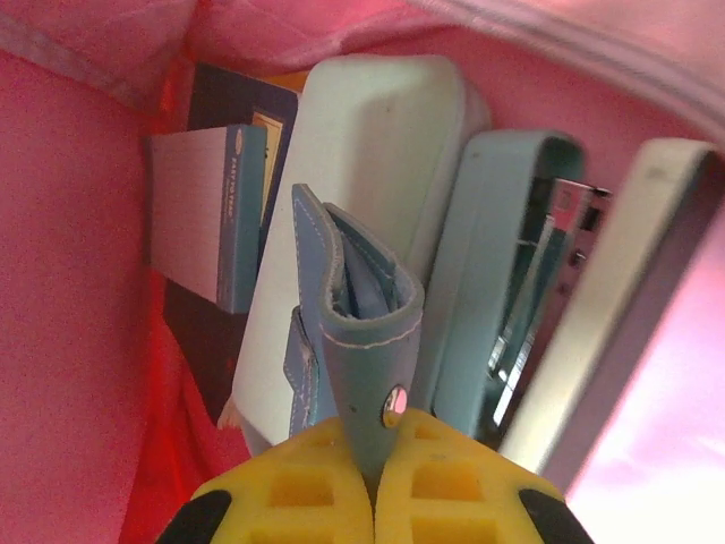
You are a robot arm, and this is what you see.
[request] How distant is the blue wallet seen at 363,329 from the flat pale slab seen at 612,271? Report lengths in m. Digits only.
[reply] 0.083
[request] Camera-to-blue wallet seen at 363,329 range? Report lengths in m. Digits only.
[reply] 0.060
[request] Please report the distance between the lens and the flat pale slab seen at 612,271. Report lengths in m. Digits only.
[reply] 0.113
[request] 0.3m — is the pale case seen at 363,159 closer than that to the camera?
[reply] yes
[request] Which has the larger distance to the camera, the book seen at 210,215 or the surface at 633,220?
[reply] book seen at 210,215
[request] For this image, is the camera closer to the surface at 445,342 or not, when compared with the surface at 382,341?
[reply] no
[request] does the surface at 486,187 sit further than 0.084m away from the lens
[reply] yes
